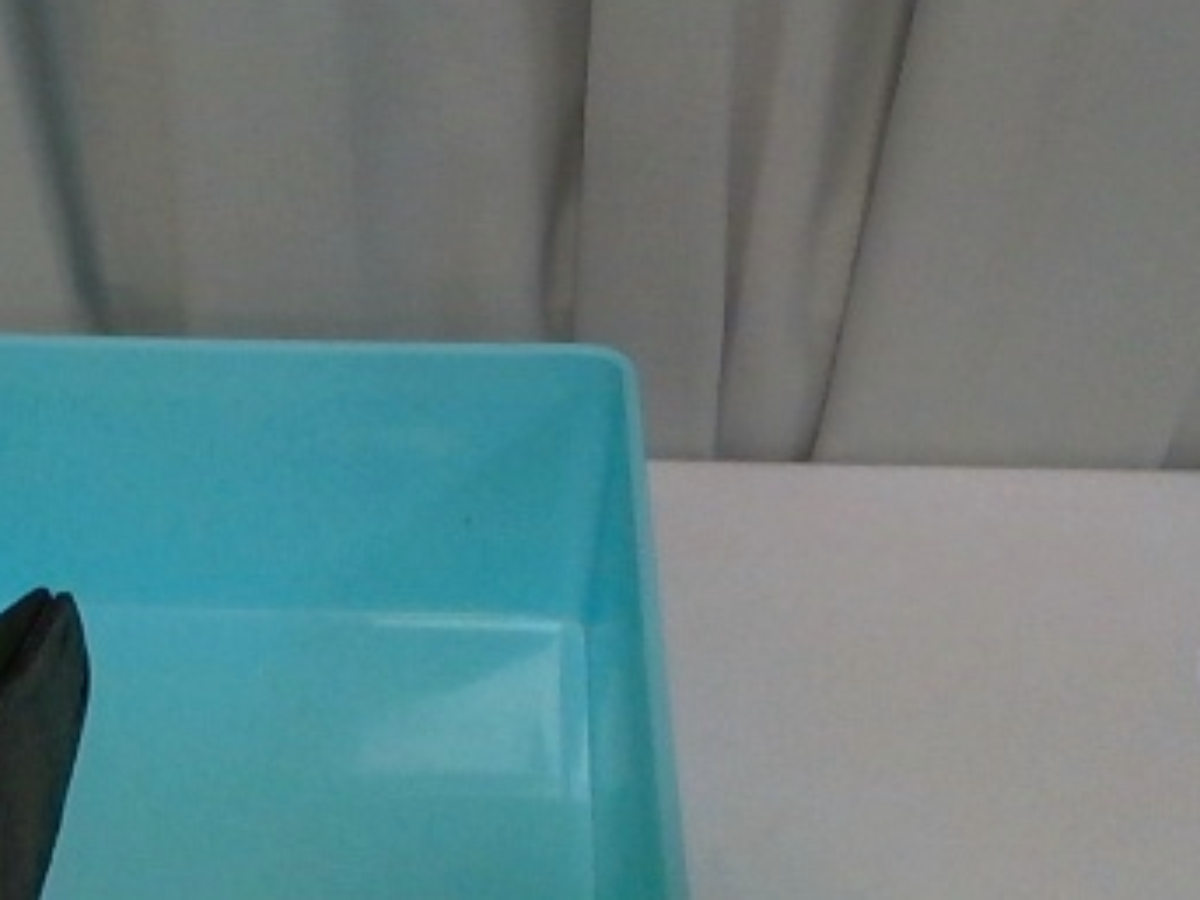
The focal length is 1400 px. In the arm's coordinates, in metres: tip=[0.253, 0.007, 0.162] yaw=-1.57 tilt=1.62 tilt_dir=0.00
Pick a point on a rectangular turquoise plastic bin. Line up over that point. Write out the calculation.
Rectangular turquoise plastic bin: at (365, 880)
Where the gripper would land: below the image
Gap right in the image ≈ -0.039 m
Gap up in the image ≈ 0.182 m
Image right, in the arm's axes = (cos(yaw), sin(yaw)) = (cos(-1.57), sin(-1.57)) = (0.001, -1.000)
Image up, in the arm's axes = (-sin(yaw), cos(yaw)) = (1.000, 0.001)
Move = gap right × image right + gap up × image up = -0.039 × (0.001, -1.000) + 0.182 × (1.000, 0.001) = (0.182, 0.039) m
Target = tip + move = (0.253, 0.007) + (0.182, 0.039) = (0.435, 0.046) m
Length of the move = √(0.182² + 0.039²) = 0.186 m
Lined up before moving (within 0.02 m)? 0.186 ≥ 0.02, so no
